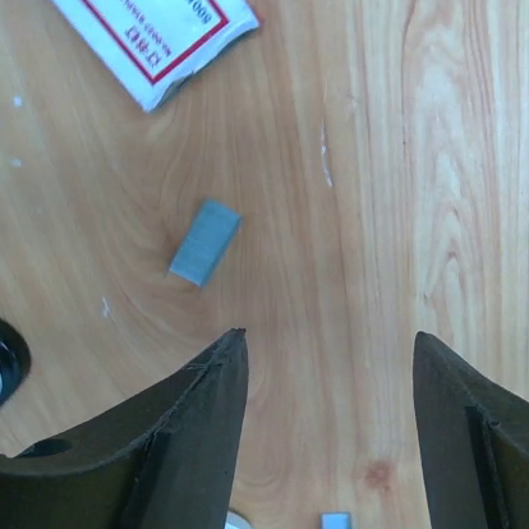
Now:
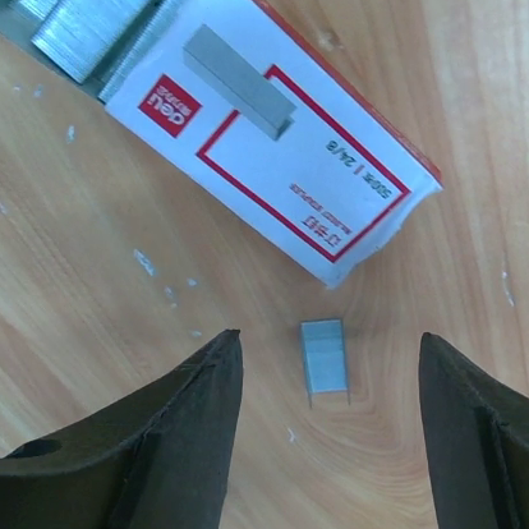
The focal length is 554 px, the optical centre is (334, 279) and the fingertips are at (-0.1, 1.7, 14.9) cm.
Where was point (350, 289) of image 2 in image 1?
[171, 126]
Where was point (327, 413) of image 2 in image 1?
[148, 286]
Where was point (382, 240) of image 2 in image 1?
[197, 67]
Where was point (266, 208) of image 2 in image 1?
[91, 9]
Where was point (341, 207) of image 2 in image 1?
[164, 23]
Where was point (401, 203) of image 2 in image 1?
[219, 32]
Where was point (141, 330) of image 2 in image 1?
out of view
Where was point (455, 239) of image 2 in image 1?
[278, 100]
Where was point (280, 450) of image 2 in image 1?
[91, 322]
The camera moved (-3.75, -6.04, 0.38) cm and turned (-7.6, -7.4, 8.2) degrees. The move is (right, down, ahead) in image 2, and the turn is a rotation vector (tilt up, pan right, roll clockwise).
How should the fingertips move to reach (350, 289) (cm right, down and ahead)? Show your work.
Same point in image 1: (171, 126)
Lens distortion: small
Without the rotation = (171, 126) rotated by (7.6, 7.4, -8.2) degrees = (215, 71)
Disparity in y = 71 − 289 = -218 px
Pixels from centre = 71 − 279 = -208 px
Depth = (focal length × move down − pixels from centre × move ahead) / disparity = (554 × (-6.04) − (-208) × 0.38) / (-218) = (-3346.16 − (-79.04)) / (-218) = -3267.12 / (-218) = 15.0 cm
Right of the camera = (x − centre x) × depth / focal length = (350 − 334) × 15.0 / 554 = 0.4 cm
Down from the camera = (y − centre y) × depth / focal length = (289 − 279) × 15.0 / 554 = 0.3 cm
Offset = (right, down, depth) − fingertips = (0.4, 0.3, 15.0) − (-0.1, 1.7, 14.9) = (0.5, -1.4, 0.1) cm
Would the fingertips close on that exact spot? maybe
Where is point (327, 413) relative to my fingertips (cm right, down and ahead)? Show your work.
Same point in image 1: (148, 286)
Lens distortion: small
Without the rotation = (148, 286) rotated by (7.6, 7.4, -8.2) degrees = (222, 234)
Disparity in y = 234 − 413 = -179 px
Pixels from centre = 234 − 279 = -45 px
Depth = (focal length × move down − pixels from centre × move ahead) / disparity = (554 × (-6.04) − (-45) × 0.38) / (-179) = (-3346.16 − (-17.1)) / (-179) = -3329.06 / (-179) = 18.6 cm
Right of the camera = (x − centre x) × depth / focal length = (327 − 334) × 18.6 / 554 = -0.2 cm
Down from the camera = (y − centre y) × depth / focal length = (413 − 279) × 18.6 / 554 = 4.5 cm
Offset = (right, down, depth) − fingertips = (-0.2, 4.5, 18.6) − (-0.1, 1.7, 14.9) = (-0.1, 2.8, 3.7) cm
Would the fingertips close on that exact spot? no
